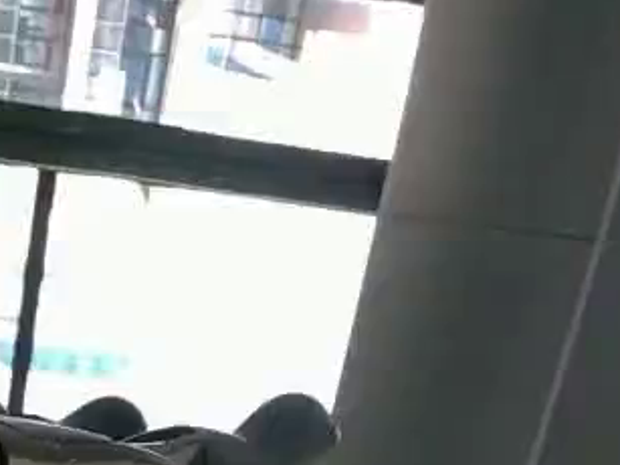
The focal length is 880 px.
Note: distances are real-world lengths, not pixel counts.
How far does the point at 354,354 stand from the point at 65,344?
3.078ft

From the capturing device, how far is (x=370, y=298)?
2870 millimetres

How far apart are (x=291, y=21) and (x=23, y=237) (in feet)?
3.578

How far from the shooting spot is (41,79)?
259.8 cm

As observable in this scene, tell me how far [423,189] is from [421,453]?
906 mm

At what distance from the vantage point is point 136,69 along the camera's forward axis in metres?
2.667

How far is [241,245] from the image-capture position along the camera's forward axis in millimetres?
2884

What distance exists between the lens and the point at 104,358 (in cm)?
287.9

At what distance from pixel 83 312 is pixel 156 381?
351mm

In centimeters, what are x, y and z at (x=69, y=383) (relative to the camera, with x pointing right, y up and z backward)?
(-80.8, -50.9, -287.2)

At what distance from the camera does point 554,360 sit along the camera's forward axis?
10.090 ft

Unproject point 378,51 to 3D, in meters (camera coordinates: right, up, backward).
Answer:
(0.201, 0.571, -2.832)

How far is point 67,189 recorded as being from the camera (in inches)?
105.80

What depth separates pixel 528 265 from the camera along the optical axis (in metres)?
2.951

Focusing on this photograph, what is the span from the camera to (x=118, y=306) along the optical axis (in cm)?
284.0

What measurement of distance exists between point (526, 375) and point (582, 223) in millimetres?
525

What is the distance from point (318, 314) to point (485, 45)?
1.004 m

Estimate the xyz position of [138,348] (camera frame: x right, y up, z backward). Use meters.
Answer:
(-0.579, -0.389, -2.901)
